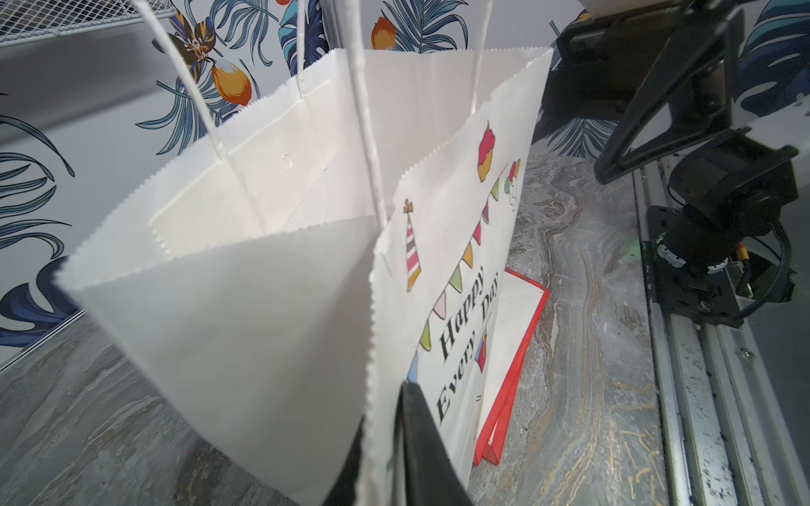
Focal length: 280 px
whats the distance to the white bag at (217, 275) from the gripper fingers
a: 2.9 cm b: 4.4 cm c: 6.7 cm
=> c
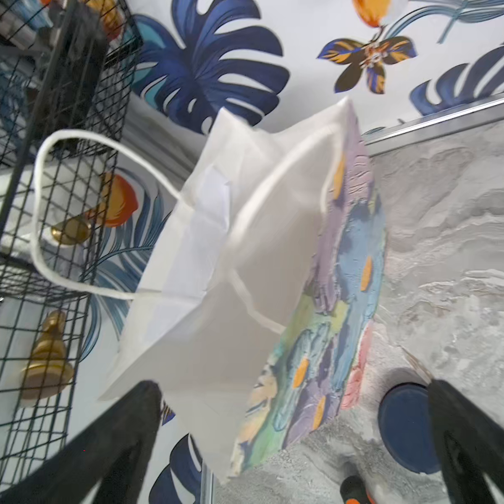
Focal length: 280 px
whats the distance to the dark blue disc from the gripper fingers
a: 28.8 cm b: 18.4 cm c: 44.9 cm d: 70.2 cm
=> a
